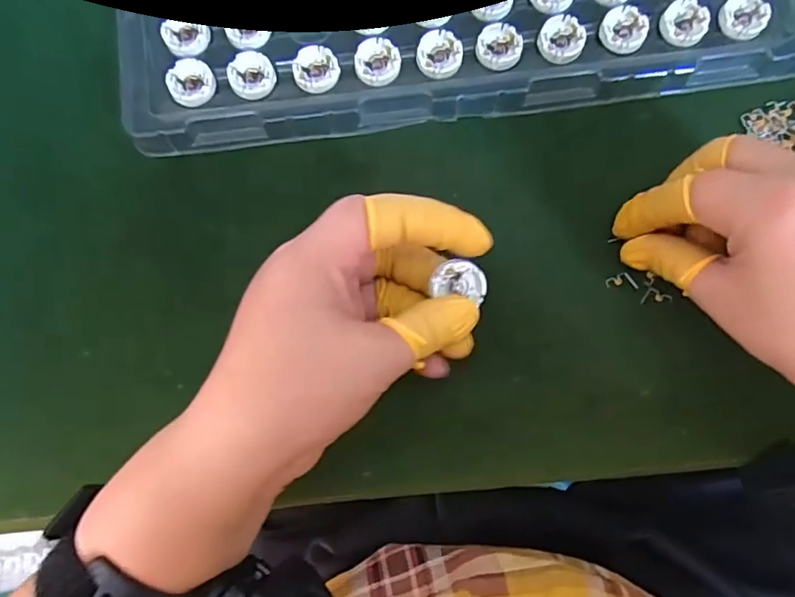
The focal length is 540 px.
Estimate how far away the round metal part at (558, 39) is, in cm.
27.3
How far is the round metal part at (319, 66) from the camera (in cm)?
27.0
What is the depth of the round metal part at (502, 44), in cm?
27.3
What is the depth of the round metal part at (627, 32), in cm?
27.3
